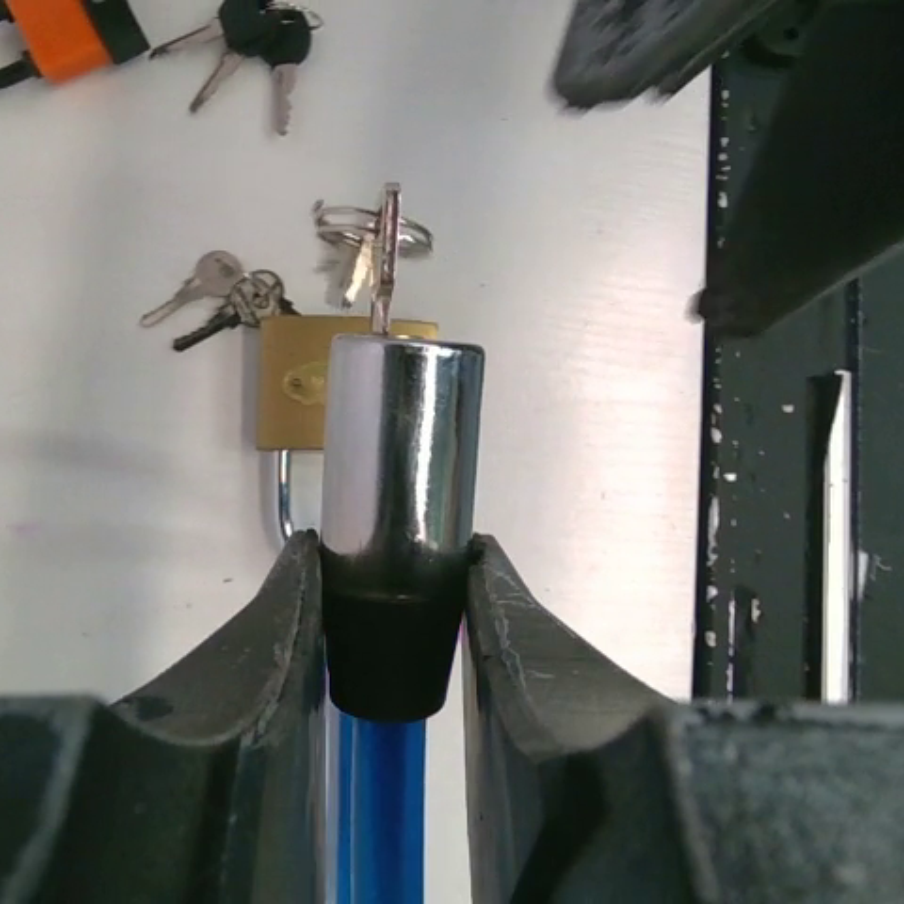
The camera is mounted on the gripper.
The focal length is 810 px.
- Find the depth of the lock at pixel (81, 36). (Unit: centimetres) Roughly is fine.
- 31 cm
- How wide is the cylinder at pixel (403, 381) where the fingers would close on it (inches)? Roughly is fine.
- 1 in
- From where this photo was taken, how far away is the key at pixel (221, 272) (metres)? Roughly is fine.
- 0.31 m
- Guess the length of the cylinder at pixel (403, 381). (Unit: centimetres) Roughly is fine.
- 6 cm
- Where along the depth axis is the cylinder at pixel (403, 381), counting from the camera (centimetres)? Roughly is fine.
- 12 cm
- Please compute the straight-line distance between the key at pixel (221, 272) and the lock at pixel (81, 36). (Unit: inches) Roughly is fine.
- 4 in
